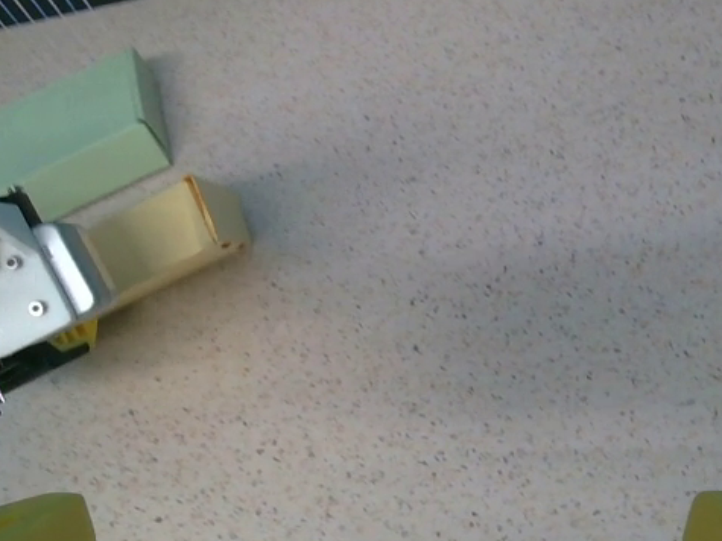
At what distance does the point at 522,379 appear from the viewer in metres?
0.330

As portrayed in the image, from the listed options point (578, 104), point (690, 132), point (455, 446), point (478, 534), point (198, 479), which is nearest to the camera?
point (478, 534)

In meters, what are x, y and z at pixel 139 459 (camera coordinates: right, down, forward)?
(-0.138, 0.118, 0.366)

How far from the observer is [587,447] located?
0.302 m

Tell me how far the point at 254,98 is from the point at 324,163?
0.107 meters

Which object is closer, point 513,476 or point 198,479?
point 513,476

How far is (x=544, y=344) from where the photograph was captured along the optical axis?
0.337 m

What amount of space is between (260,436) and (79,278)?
0.155 m

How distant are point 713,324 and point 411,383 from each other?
0.170 metres

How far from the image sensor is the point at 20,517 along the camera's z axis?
8.1 cm

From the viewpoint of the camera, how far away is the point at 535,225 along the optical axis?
377 millimetres

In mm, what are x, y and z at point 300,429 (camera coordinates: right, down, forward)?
(-36, 94, 349)

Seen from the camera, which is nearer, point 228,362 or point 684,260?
point 684,260

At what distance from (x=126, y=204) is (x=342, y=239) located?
19.2 cm

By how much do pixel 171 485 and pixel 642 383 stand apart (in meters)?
0.276

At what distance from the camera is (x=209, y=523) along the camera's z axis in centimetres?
33.3

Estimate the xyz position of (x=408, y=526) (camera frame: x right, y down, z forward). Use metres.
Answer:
(0.025, 0.135, 0.305)

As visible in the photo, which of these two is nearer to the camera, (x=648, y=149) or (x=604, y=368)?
(x=604, y=368)

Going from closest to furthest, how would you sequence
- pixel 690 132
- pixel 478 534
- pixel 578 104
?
pixel 478 534, pixel 690 132, pixel 578 104

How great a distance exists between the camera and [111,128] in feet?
1.537

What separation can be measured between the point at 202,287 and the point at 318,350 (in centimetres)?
10.5

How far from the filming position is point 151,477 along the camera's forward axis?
0.357 meters

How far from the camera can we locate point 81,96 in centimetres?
50.1
